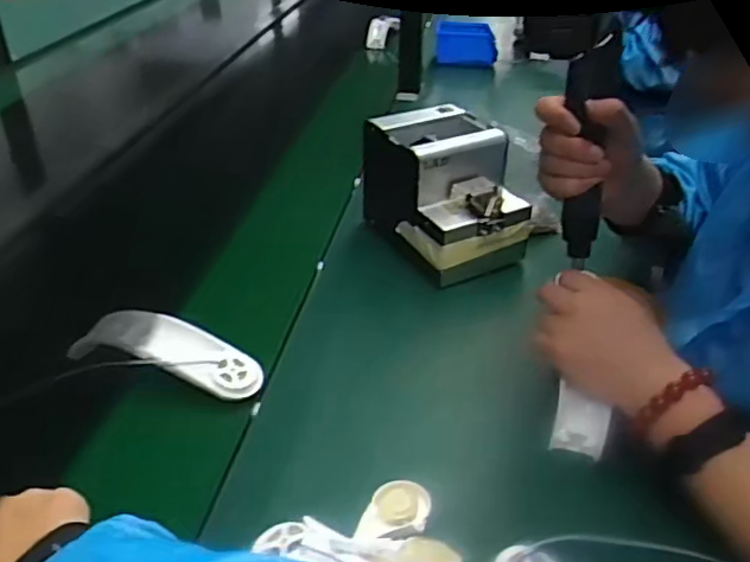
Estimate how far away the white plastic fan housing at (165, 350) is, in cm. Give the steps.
Opposite edges: (84, 335), (264, 383)
Physical span across the line of sight ≈ 18.1 cm
Apparent span = √((264 - 84)² + (383 - 335)²) = 186 px
Focal length ≈ 680 px
Depth = focal length × physical span / apparent span = 680 × 18.1 / 186 = 66.2 cm
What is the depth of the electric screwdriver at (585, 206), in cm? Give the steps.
Opposite edges: (595, 47), (581, 270)
Physical span across the line of sight ≈ 19.0 cm
Apparent span = √((595 - 581)² + (270 - 47)²) = 223 px
Depth = focal length × physical span / apparent span = 680 × 19.0 / 223 = 57.9 cm
